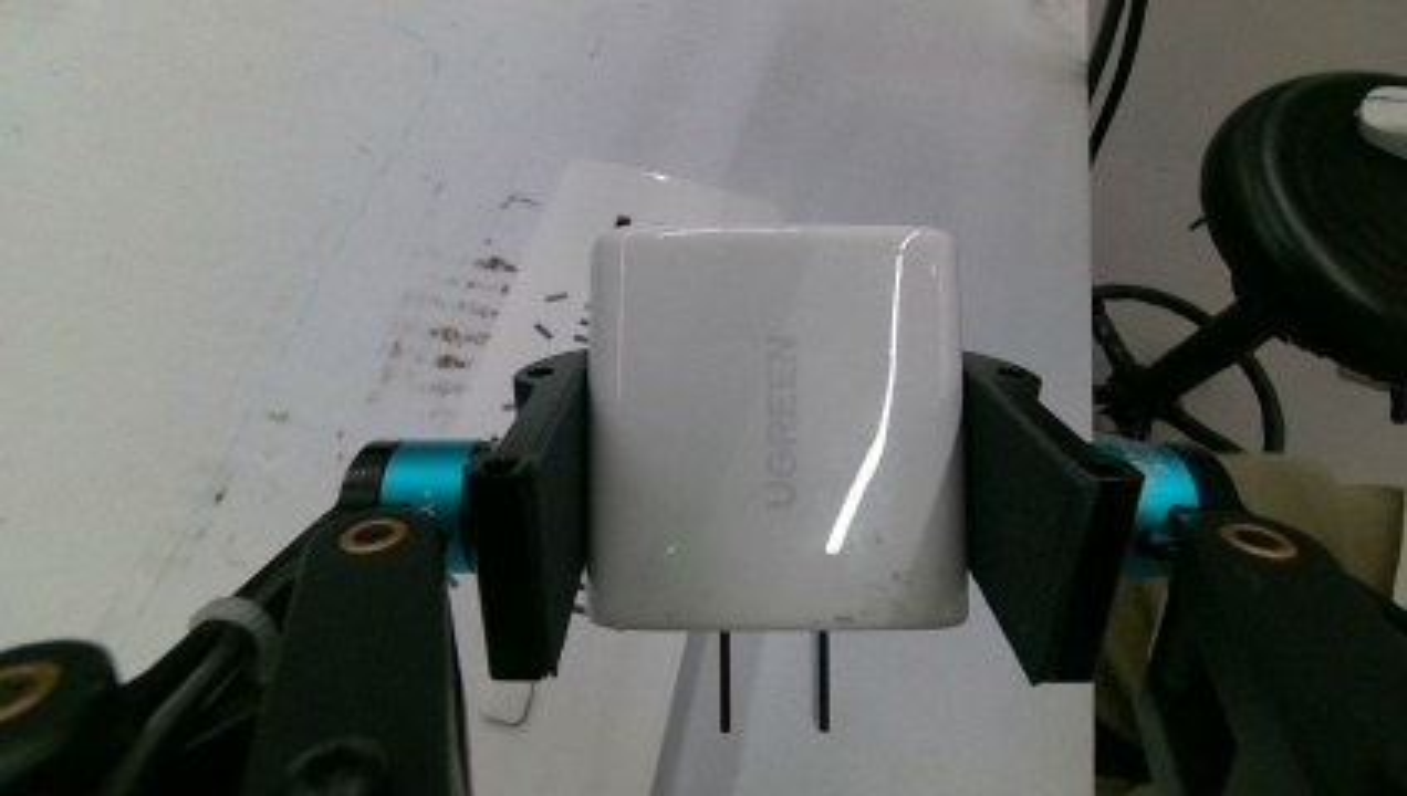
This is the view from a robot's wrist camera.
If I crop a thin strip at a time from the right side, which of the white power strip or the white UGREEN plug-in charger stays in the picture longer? the white power strip
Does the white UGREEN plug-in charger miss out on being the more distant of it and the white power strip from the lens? yes
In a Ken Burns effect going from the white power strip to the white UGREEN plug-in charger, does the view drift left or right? right
